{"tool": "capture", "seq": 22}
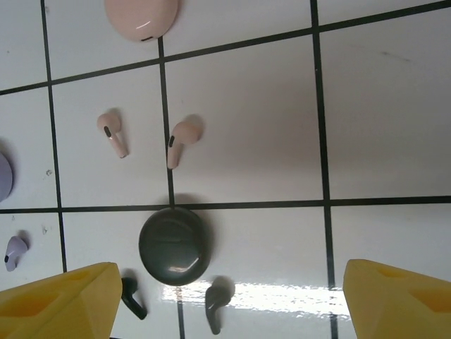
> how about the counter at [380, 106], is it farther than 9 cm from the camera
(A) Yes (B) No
(A)
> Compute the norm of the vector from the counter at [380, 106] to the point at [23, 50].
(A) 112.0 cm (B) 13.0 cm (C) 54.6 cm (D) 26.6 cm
(D)
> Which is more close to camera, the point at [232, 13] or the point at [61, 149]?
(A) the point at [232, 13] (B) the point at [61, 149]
(A)
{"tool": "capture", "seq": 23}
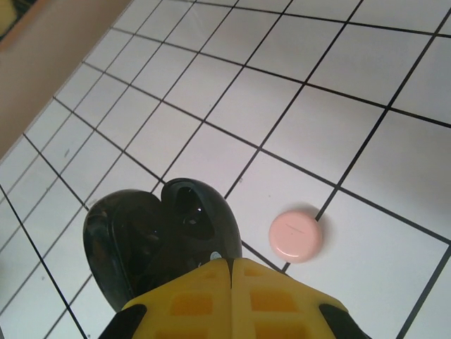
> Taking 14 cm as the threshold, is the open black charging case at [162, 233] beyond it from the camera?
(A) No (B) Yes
(A)
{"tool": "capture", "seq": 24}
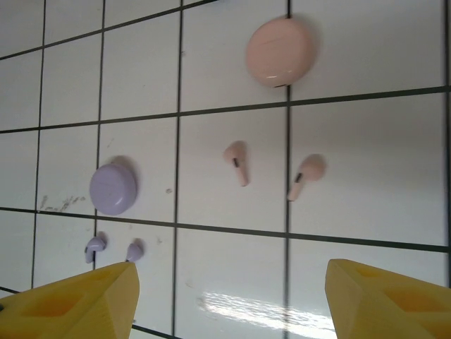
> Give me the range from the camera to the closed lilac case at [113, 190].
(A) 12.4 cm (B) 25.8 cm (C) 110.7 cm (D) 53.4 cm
(B)
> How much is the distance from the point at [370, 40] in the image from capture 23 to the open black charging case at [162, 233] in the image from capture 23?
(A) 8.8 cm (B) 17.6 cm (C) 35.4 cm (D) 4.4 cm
(C)
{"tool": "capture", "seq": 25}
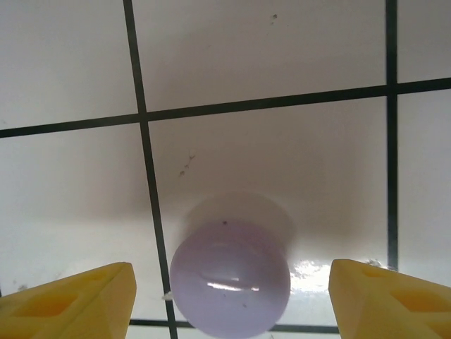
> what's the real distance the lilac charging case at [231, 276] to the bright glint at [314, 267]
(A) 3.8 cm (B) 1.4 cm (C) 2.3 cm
(A)
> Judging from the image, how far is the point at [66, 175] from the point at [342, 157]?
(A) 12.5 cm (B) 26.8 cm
(A)
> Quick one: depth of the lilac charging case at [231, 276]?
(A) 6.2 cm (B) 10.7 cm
(B)
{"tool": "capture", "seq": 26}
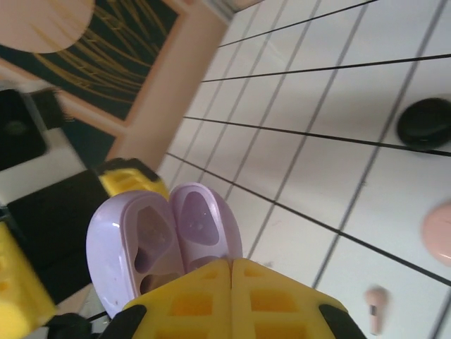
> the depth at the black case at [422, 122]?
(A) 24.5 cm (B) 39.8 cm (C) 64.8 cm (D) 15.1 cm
(A)
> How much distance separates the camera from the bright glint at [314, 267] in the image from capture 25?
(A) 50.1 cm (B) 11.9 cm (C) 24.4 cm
(B)
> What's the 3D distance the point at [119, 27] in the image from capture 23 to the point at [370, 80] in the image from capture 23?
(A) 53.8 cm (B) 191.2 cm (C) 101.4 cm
(A)
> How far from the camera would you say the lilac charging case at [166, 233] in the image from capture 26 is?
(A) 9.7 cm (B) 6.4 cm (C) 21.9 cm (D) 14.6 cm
(A)
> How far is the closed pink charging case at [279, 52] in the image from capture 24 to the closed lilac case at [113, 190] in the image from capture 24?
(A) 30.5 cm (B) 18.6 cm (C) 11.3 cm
(B)
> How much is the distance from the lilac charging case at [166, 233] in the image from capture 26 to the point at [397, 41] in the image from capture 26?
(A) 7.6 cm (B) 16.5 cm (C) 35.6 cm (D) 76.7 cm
(C)
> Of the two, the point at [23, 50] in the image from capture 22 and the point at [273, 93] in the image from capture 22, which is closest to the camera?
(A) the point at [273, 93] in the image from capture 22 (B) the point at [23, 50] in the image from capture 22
(A)
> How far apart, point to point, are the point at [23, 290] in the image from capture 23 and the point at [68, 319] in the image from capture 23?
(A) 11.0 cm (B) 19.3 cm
(A)
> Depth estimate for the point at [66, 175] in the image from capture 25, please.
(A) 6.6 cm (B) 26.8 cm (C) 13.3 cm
(C)
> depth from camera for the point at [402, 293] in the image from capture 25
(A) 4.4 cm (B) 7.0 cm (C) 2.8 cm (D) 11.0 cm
(B)
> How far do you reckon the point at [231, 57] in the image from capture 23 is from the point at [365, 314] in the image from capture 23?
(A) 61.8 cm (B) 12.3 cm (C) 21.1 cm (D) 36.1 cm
(D)
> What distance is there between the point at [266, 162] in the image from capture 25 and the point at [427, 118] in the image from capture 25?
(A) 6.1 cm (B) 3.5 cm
(A)
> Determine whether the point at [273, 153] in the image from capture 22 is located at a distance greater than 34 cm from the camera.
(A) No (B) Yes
(A)
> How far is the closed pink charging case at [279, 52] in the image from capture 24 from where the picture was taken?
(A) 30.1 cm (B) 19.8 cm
(B)
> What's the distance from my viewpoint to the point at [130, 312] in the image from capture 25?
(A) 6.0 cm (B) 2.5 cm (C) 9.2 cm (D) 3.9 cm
(C)
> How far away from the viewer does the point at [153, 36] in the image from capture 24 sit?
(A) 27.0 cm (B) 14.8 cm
(A)
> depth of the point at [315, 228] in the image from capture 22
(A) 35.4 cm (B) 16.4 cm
(B)
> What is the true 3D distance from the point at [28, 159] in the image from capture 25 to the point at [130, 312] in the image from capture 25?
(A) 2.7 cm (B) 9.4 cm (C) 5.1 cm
(B)
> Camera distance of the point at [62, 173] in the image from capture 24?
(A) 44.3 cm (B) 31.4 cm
(B)
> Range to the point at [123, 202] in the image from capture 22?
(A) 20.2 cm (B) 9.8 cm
(A)
